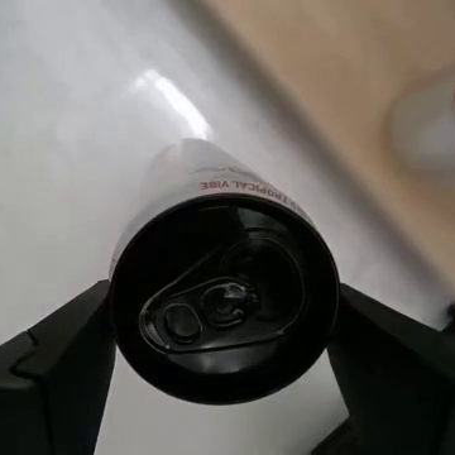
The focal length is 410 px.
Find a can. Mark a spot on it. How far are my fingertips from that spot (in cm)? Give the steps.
Where the fingertips would meet: pixel (221, 298), depth ≈ 10.9 cm
Can: pixel (224, 291), depth ≈ 9.6 cm
Ahead = object depth − fingertip depth = 9.6 − 10.9 = -1.3 cm
Right of the fingertips ≈ -0.1 cm
Down from the fingertips ≈ -0.4 cm
Distance = √(ahead² + right² + down²) = √((-1.3)² + (-0.1)² + (-0.4)²) = 1.4 cm
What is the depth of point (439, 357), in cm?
6.7
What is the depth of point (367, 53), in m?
0.274
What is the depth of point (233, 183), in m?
0.098
